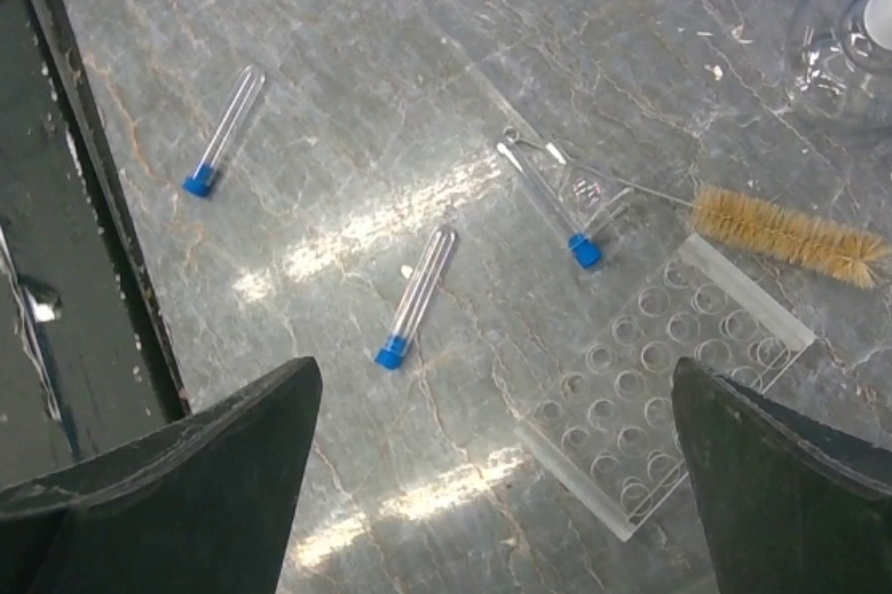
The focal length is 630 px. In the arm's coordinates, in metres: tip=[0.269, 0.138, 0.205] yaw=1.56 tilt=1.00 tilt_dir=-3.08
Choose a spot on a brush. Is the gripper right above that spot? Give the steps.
Brush: pixel (835, 249)
Going straight down, the gripper lands at: (539, 373)
Error right in the image: about 0.146 m
Error up in the image: about 0.059 m
Image right, in the arm's axes = (cos(yaw), sin(yaw)) = (cos(1.56), sin(1.56)) = (0.011, 1.000)
Image up, in the arm's axes = (-sin(yaw), cos(yaw)) = (-1.000, 0.011)
Move = error right * image right + error up * image up = 0.146 * (0.011, 1.000) + 0.059 * (-1.000, 0.011) = (-0.057, 0.147) m
Goal = tip + move = (0.269, 0.138) + (-0.057, 0.147) = (0.212, 0.285) m
Distance to move = sqrt((-0.057)^2 + 0.147^2) = 0.158 m
Lined up (within 0.02 m)? 0.158 >= 0.02, so no
